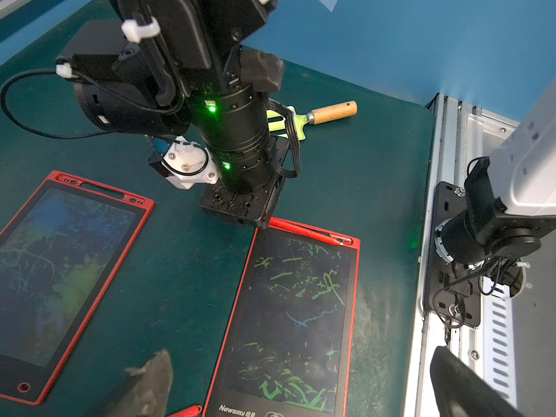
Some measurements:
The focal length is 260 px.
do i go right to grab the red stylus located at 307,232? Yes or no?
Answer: Yes
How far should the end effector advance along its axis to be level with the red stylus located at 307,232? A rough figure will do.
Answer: 24 centimetres
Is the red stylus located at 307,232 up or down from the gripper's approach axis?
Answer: Down
